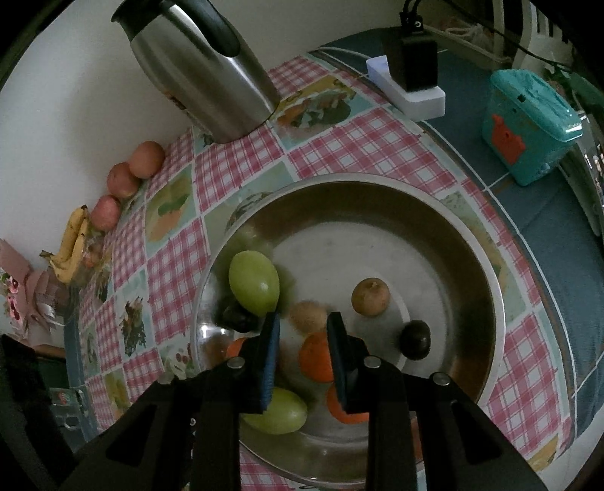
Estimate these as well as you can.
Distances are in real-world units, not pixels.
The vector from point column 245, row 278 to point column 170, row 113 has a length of 0.389 meters.
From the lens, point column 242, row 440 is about 0.136 meters away.
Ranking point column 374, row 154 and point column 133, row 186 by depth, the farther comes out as point column 133, row 186.
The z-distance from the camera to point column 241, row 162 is 0.254 meters.
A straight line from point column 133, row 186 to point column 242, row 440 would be 0.464 meters long.
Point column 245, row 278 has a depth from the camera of 0.167 meters.
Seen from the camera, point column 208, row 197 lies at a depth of 0.261 meters.
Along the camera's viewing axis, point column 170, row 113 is 0.322 meters out.
